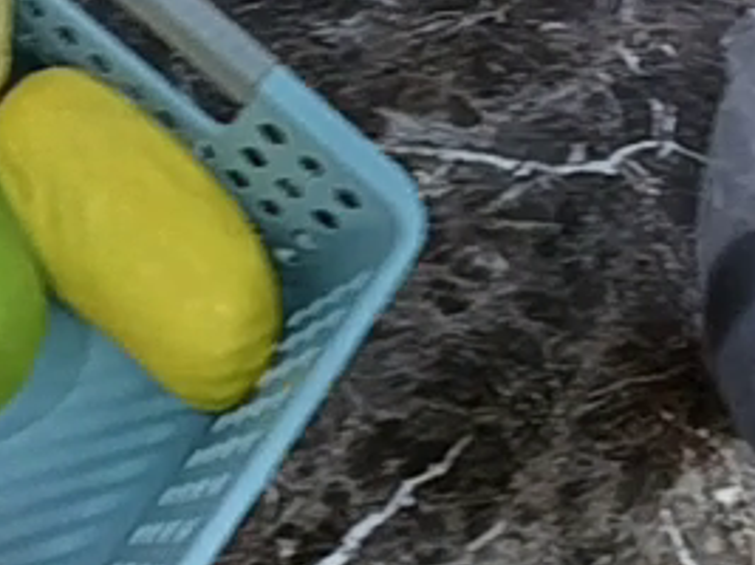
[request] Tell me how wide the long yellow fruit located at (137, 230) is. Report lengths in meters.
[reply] 0.058 m
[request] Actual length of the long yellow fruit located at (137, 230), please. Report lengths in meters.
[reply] 0.115 m
